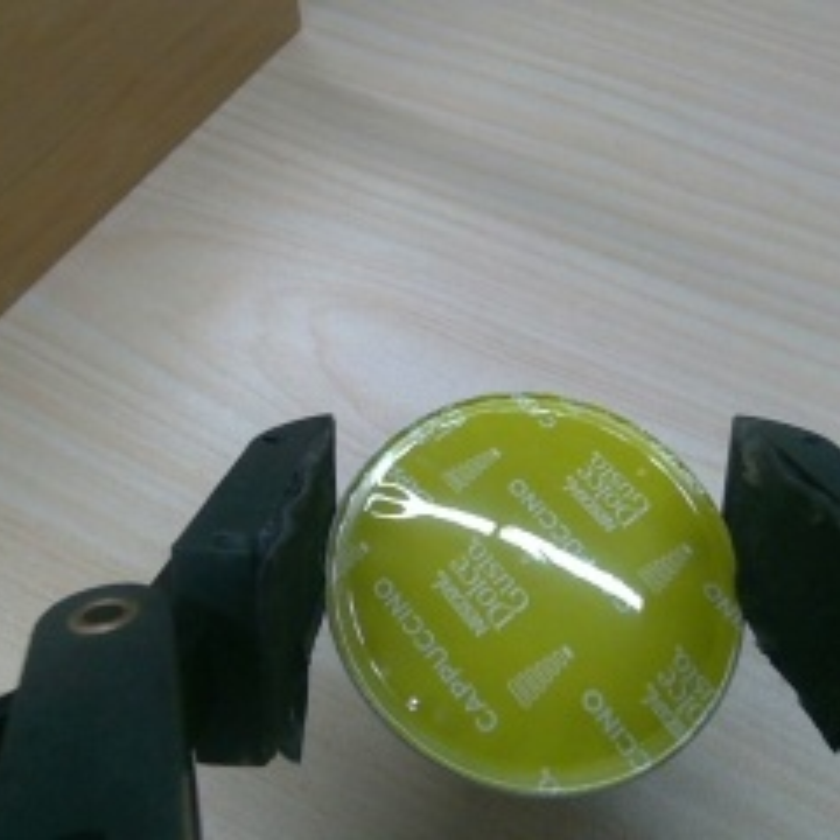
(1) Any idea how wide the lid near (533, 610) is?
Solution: Just about 1.8 inches.
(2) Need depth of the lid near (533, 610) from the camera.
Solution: About 3.2 inches from the camera.
